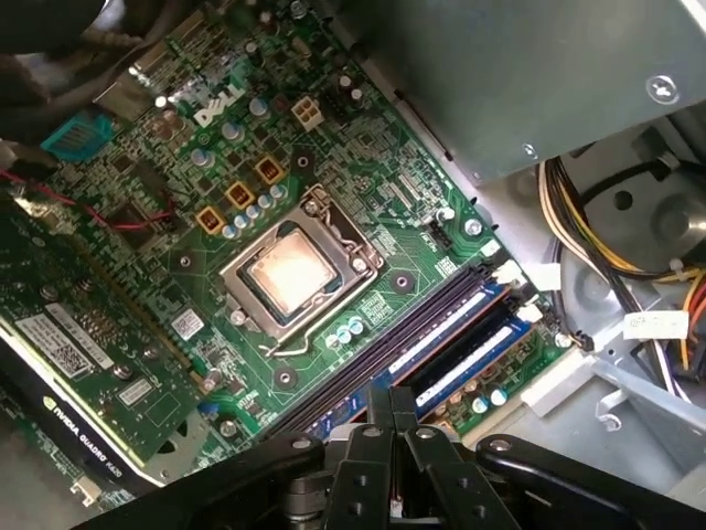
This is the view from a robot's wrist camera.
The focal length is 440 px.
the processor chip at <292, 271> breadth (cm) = 3.2
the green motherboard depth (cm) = 20.7
